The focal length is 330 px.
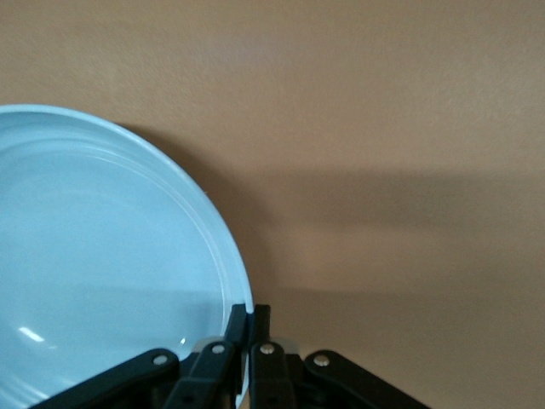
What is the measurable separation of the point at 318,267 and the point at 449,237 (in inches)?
2.83

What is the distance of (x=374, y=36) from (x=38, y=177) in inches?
6.94

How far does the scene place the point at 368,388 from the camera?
0.096 meters

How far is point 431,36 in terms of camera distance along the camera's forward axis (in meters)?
0.156

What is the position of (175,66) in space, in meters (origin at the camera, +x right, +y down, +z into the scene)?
(-0.048, -0.068, 0.160)

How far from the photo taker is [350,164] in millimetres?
169

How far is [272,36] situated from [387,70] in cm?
5.8

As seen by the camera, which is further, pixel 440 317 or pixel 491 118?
pixel 440 317

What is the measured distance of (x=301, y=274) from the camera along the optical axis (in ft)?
0.593

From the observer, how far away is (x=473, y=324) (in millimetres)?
186

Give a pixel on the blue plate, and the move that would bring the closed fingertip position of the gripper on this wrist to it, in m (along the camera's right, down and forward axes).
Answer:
[102,256], offset (-0.079, -0.034, 0.006)

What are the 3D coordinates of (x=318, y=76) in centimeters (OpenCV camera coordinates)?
(2.2, -6.3, 16.0)

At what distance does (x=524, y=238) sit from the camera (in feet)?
0.576

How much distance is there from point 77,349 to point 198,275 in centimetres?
8.5

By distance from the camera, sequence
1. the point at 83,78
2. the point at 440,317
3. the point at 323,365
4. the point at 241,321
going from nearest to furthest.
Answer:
the point at 323,365, the point at 241,321, the point at 83,78, the point at 440,317

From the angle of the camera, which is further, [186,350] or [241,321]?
[186,350]

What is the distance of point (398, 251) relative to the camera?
17.8 cm

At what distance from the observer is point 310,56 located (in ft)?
0.520
